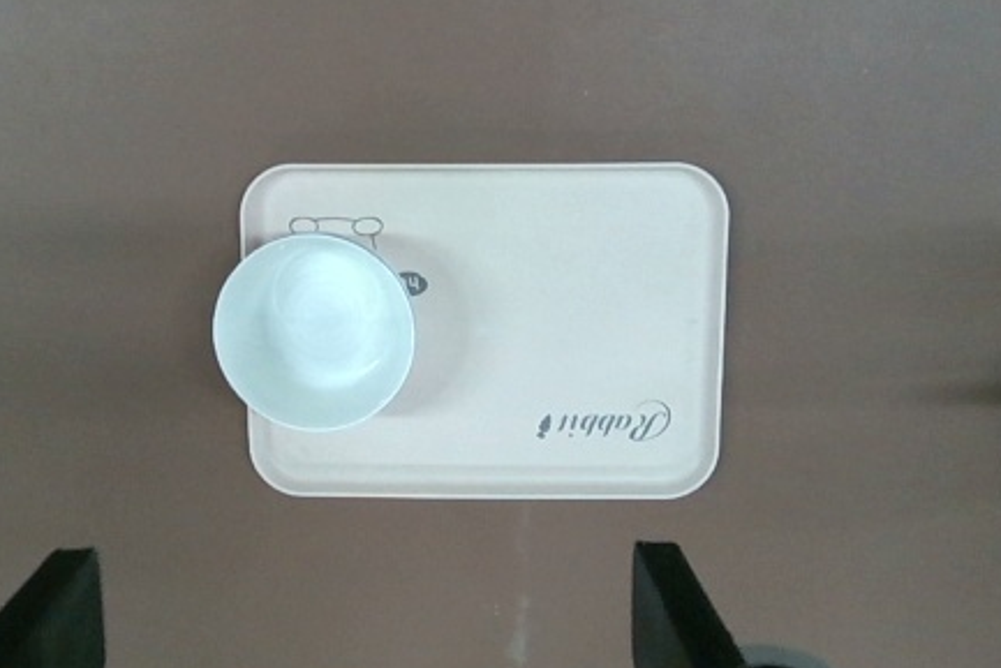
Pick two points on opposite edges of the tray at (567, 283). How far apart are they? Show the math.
Real span: about 21.9 cm
Edges: (484, 167), (484, 498)
Span in the image = 498 - 167 = 331 px
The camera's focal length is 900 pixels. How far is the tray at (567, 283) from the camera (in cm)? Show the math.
Depth = focal length * real span / span in the image = 900 * 21.9 / 331 = 59.5 cm
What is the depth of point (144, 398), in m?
0.596
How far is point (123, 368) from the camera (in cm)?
59.4
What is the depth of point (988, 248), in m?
0.561
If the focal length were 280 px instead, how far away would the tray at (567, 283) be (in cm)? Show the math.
Depth = focal length * real span / span in the image = 280 * 21.9 / 331 = 18.5 cm
